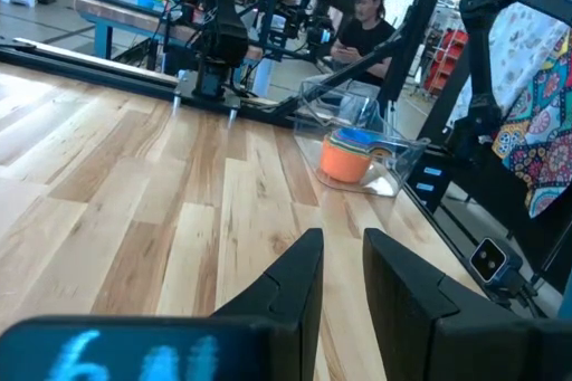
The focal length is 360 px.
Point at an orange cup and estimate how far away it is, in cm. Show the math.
Position in the image: (345, 164)
Opposite edges: (322, 153), (364, 173)
Size in the image = √((364 - 322)² + (173 - 153)²) = 47 px
True size ≈ 7.4 cm
Depth = focal length · true size / size in the image = 360 · 7.4 / 47 = 56.7 cm
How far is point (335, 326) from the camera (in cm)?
31.9
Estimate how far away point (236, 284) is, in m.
0.327
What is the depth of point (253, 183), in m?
0.505
